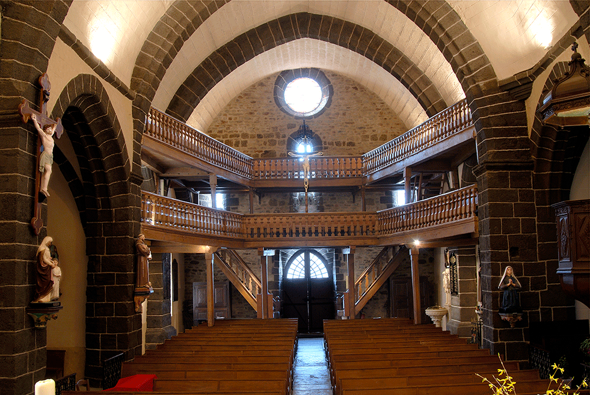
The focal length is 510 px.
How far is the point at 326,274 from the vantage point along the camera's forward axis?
1969 cm

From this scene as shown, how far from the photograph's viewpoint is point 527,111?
1006 cm

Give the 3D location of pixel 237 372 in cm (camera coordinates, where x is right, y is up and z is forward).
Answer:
(-89, -270, 780)

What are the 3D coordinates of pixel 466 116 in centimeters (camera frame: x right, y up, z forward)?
(401, 189, 1186)

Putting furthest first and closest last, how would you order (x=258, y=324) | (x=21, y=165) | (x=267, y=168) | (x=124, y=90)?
(x=267, y=168), (x=258, y=324), (x=124, y=90), (x=21, y=165)

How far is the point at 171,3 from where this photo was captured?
10.9 m

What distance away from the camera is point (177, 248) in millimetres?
13117

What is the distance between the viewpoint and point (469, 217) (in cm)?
1091

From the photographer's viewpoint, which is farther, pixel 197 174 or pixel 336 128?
pixel 336 128

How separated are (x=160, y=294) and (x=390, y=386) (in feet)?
29.4

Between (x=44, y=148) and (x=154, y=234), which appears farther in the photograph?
(x=154, y=234)

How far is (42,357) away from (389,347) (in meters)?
5.98

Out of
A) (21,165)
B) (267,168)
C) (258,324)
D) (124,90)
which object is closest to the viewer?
(21,165)

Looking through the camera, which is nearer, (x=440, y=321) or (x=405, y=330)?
(x=405, y=330)

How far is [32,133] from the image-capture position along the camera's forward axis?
21.6 ft

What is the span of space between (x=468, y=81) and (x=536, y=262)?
3879mm

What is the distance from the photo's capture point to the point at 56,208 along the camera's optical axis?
10523mm

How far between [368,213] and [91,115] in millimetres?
8928

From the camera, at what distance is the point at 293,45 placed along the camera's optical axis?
711 inches

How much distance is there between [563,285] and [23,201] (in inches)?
266

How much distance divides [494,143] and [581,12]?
3192 mm

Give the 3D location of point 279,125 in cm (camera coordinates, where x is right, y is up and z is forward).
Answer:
(-59, 280, 1983)

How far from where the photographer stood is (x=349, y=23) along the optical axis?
1592 centimetres
